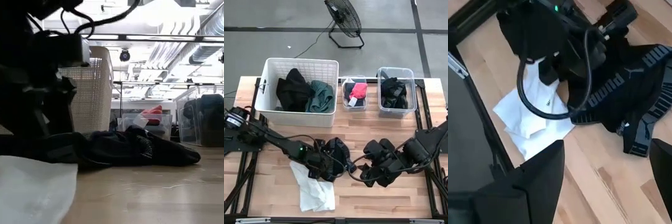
- How distant is the white cloth near (528, 118) from the gripper fingertips? Give it in centimetres. Round it.
- Straight-line range from the fingertips to the white cloth near (528, 118): 30 cm.
- Is the garment near (637, 87) left or right of the robot hand?
- With the gripper as reference, the garment near (637, 87) sits to the right.
- In the approach direction, what's the distance between the fingertips and the garment near (637, 87)? Give it in centimetres. Round it.
- The forward offset of the garment near (637, 87) from the gripper's fingertips along the gripper's axis is 23 cm.
